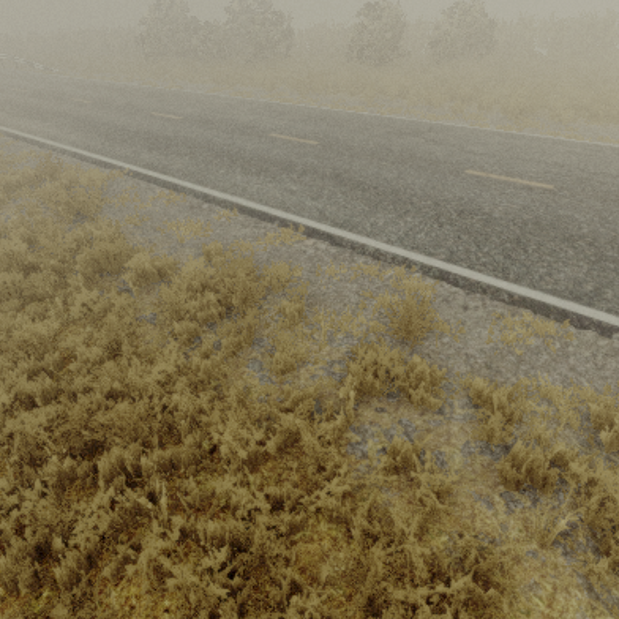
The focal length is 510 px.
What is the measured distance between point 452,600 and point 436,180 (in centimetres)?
819

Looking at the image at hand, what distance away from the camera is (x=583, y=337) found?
21.6 feet

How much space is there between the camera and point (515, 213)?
29.5ft

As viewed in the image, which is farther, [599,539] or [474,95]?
[474,95]

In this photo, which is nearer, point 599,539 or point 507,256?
point 599,539

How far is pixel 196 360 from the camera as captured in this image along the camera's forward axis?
6.24 metres

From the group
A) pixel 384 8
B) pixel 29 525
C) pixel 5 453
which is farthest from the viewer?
pixel 384 8

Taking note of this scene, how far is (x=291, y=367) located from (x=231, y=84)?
19.0m

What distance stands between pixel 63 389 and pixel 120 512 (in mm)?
2099

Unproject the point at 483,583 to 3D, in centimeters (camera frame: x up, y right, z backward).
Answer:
(-219, 139, -436)

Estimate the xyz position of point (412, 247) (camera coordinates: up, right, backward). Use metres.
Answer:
(1.06, 1.69, -8.39)

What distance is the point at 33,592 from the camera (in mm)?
4327

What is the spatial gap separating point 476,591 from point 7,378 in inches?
217

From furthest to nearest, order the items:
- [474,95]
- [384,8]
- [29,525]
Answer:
[384,8]
[474,95]
[29,525]

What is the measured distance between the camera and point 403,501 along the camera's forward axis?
4.93 meters

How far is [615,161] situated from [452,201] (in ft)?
13.7

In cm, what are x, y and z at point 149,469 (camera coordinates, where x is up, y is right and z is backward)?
(-160, -164, -518)

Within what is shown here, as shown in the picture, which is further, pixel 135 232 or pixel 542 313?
pixel 135 232

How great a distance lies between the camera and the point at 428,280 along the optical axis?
307 inches

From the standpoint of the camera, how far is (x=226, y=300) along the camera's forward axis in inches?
289

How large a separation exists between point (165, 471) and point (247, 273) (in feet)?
10.3

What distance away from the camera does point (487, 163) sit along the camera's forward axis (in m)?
11.1

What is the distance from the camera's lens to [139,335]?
722 cm
